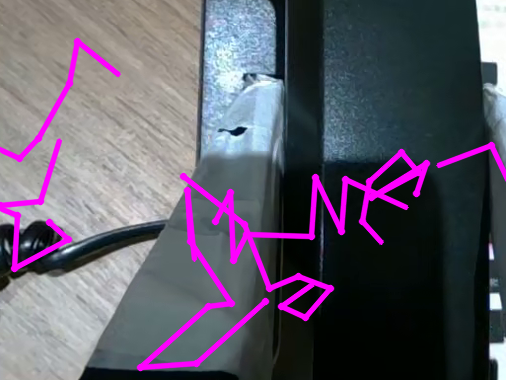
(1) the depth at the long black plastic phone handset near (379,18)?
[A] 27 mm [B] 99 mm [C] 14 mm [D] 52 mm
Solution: [B]
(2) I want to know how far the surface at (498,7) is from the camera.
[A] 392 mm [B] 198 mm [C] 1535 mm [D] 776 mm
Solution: [B]
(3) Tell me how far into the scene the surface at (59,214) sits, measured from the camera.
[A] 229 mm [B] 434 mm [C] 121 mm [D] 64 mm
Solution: [A]
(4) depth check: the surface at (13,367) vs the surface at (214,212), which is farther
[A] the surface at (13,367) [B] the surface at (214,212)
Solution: [A]
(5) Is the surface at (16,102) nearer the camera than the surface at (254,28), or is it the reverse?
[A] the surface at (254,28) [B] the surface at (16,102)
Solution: [A]
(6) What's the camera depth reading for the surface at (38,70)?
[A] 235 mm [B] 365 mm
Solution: [A]
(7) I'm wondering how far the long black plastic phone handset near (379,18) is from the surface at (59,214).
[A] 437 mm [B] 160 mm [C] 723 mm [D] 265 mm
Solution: [B]
